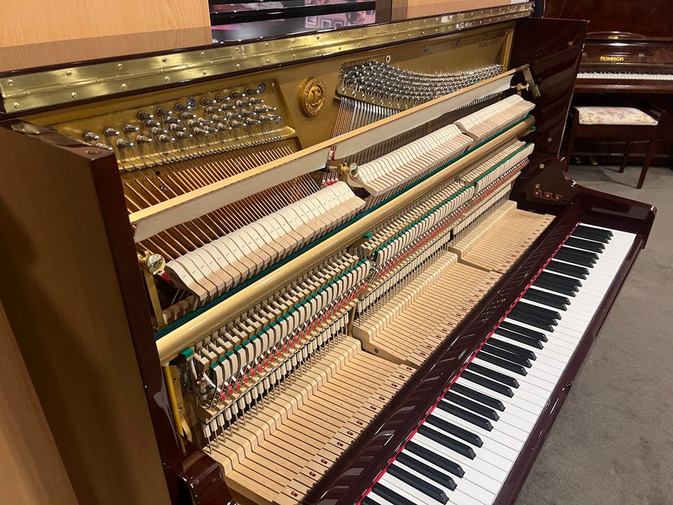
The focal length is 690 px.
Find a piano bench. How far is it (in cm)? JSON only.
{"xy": [617, 129], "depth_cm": 421.0}
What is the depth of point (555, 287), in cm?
212.5
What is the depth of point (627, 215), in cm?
241.2
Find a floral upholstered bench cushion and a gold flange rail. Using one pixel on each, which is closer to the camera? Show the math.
Floral upholstered bench cushion: pixel (614, 116), depth ≈ 419.8 cm
Gold flange rail: pixel (318, 252), depth ≈ 153.1 cm
Depths: 153.1 < 419.8
Answer: gold flange rail
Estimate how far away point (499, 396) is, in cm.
171.9
